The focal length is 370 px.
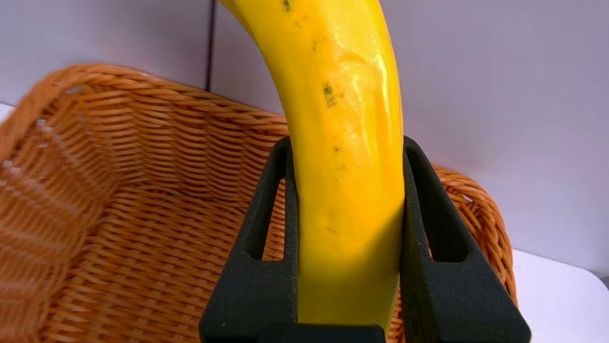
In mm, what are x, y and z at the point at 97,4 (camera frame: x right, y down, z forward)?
(-107, -86, 186)

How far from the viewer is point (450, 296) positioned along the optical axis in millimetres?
69

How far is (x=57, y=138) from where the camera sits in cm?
19.8

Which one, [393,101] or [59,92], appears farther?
[59,92]

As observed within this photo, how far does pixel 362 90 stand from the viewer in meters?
0.081

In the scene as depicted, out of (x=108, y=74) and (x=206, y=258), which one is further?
(x=206, y=258)

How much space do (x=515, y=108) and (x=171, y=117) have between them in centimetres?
20.1

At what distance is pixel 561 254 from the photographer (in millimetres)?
343

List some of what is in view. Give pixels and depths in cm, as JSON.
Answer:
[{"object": "banana", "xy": [341, 97], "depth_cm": 8.1}]

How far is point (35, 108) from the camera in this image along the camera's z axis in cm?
19.2

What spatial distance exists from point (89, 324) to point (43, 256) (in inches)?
1.94

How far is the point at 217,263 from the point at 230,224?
0.030m

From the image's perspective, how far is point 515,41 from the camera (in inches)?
6.48

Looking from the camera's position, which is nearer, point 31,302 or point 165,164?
point 31,302

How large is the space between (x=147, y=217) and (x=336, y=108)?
0.213m

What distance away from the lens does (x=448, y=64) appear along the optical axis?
0.182 m

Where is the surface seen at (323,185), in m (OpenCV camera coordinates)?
(0.004, 0.003, 0.087)

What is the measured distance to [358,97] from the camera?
8.1 centimetres
